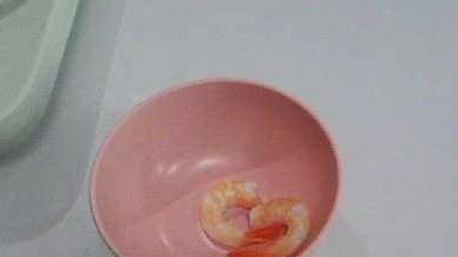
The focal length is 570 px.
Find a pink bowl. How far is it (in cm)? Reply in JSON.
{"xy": [201, 134], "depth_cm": 35.7}
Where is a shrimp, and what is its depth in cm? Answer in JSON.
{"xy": [278, 214], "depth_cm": 34.2}
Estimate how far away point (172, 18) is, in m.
0.45
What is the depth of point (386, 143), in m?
0.39
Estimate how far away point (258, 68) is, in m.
0.43
